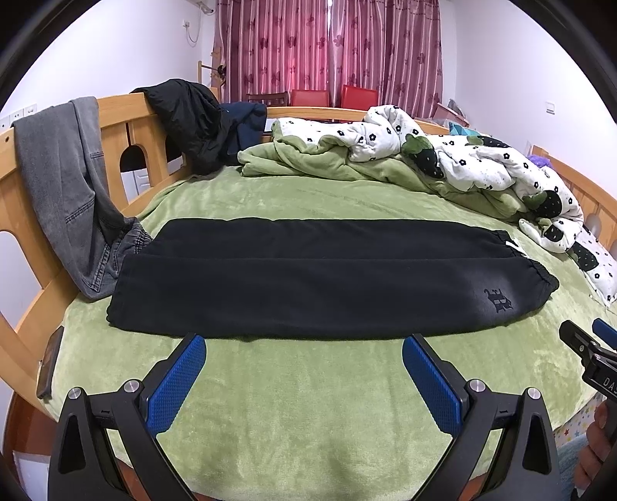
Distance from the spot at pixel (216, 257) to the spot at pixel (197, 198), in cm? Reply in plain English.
A straight line from the spot at pixel (197, 198) to the spot at pixel (216, 257) would be 36.0 cm long.
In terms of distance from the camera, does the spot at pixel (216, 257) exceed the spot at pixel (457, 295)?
yep
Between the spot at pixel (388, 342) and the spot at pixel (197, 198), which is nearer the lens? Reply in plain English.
Comparing how far the spot at pixel (197, 198) and the spot at pixel (388, 342) are from the camera, the nearer is the spot at pixel (388, 342).
